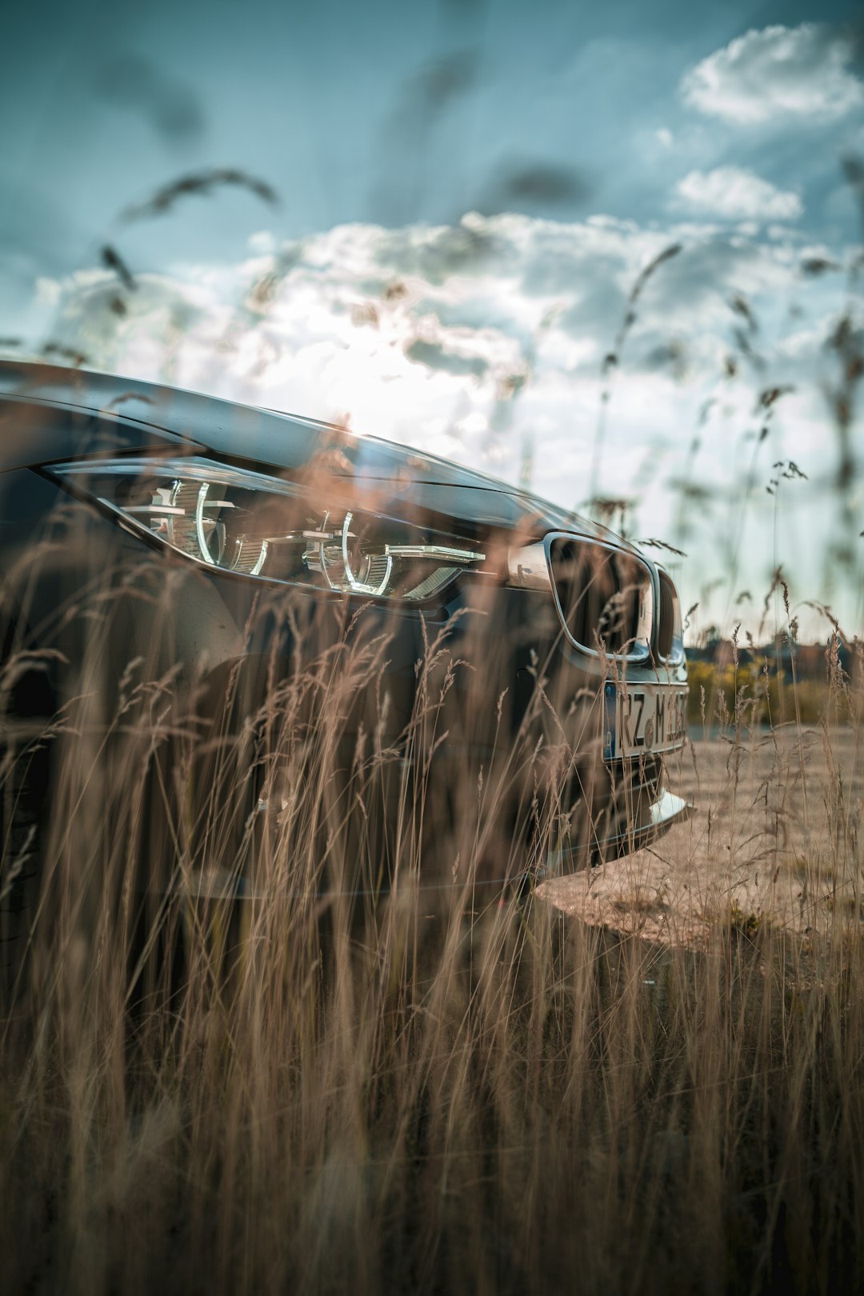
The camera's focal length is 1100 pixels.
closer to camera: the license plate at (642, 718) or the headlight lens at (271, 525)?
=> the headlight lens
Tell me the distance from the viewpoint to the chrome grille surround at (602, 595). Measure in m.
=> 1.760 metres
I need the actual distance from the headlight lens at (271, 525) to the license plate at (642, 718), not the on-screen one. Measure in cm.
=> 65.2 centimetres
